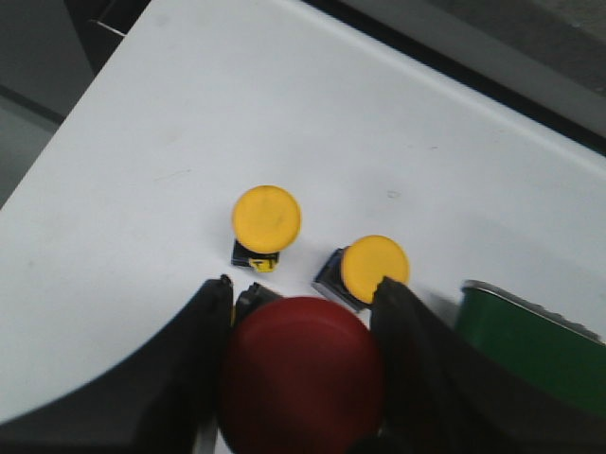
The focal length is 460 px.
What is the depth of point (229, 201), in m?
0.318
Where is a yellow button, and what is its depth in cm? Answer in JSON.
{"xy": [266, 217], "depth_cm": 24.3}
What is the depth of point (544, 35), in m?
0.308
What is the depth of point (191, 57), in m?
0.342
